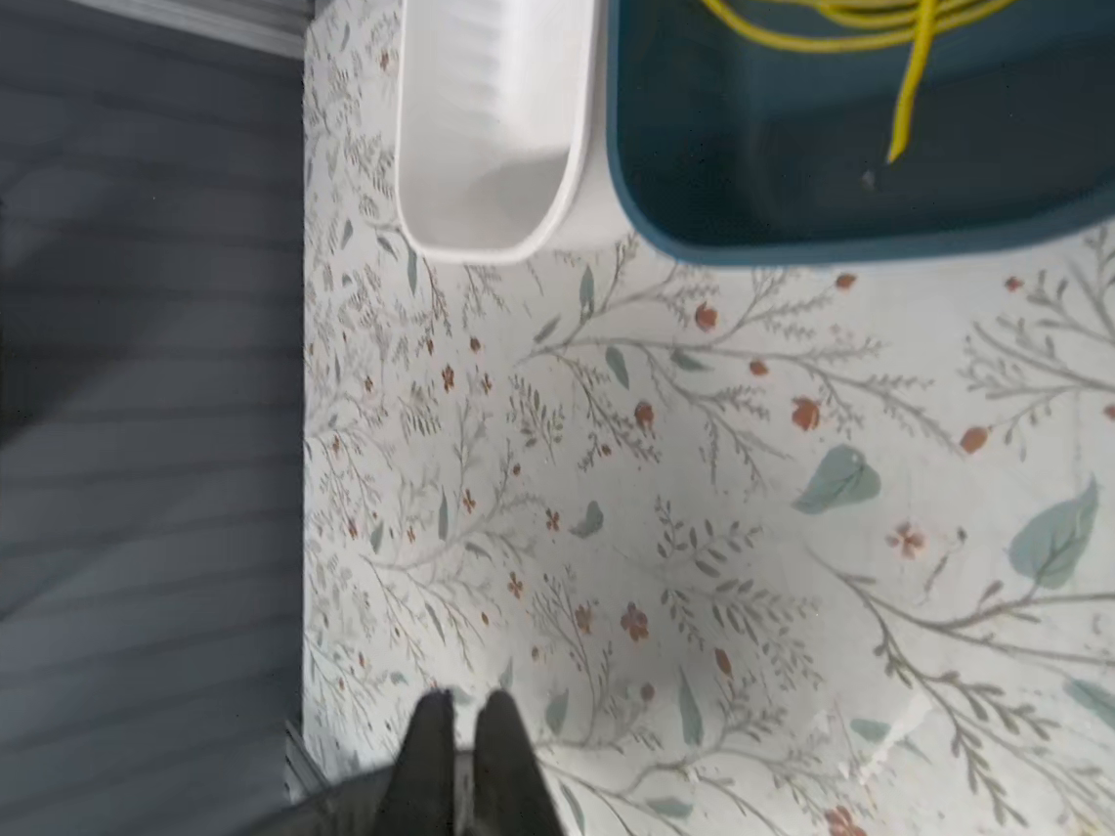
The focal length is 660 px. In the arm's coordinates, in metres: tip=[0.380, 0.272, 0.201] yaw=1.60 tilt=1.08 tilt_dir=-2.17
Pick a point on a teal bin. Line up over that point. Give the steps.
Teal bin: at (1083, 100)
Spot straight below the gripper: (979, 558)
Gap right in the image: about 0.034 m
Gap up in the image: about 0.120 m
Image right, in the arm's axes = (cos(yaw), sin(yaw)) = (cos(1.60), sin(1.60)) = (-0.029, 1.000)
Image up, in the arm's axes = (-sin(yaw), cos(yaw)) = (-1.000, -0.029)
Move = gap right * image right + gap up * image up = 0.034 * (-0.029, 1.000) + 0.120 * (-1.000, -0.029) = (-0.121, 0.031) m
Goal = tip + move = (0.380, 0.272) + (-0.121, 0.031) = (0.259, 0.303) m
Length of the move = sqrt((-0.121)^2 + 0.031^2) = 0.125 m
Already lined up (within 0.02 m)? 0.125 >= 0.02, so no
